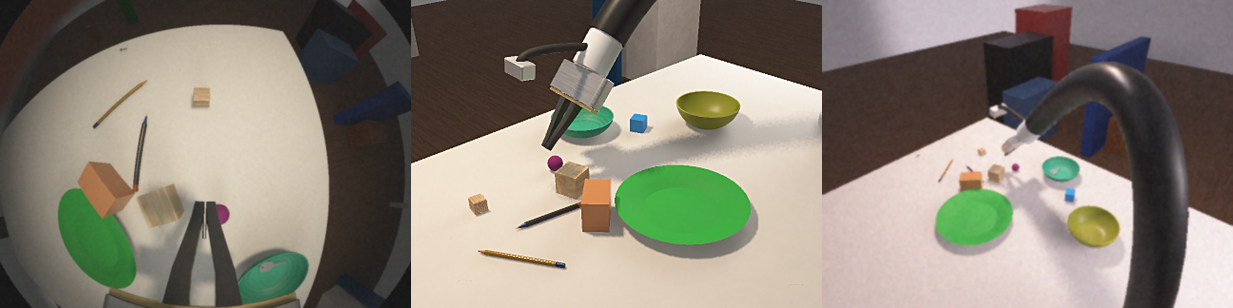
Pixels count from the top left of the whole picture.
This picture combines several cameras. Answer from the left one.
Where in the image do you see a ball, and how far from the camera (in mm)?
(222, 214), 161 mm

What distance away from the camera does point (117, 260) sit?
0.572 ft

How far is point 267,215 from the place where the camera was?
0.184 m

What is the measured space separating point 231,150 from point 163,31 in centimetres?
29.7

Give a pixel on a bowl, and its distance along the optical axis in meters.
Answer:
(273, 277), 0.165 meters

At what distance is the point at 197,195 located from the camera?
191 millimetres

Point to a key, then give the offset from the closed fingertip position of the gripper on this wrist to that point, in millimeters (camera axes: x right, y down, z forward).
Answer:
[269, 266], offset (102, 131, 36)

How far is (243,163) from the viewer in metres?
0.194

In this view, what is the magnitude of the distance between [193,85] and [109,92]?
16.4 cm

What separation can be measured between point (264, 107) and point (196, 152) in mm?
125

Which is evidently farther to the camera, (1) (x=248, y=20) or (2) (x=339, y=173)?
(1) (x=248, y=20)

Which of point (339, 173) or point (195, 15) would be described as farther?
point (195, 15)

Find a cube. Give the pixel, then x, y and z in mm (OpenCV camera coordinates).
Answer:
[160,206], at (-50, 59, 150)

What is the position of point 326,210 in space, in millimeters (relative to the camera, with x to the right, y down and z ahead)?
(216, 101, 180)

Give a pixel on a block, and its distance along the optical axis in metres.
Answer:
[104, 188], 0.143 metres

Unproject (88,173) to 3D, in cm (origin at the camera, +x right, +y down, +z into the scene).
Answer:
(-15.6, 2.5, 14.6)

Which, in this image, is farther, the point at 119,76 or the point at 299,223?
the point at 119,76

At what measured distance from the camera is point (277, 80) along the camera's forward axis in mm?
208

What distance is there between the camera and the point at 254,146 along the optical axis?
196 millimetres

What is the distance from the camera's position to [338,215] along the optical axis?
2.911 ft

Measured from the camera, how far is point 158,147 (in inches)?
7.85

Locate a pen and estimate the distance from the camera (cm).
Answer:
(139,155), 19.0 cm

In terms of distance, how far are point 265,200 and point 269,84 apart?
188 mm
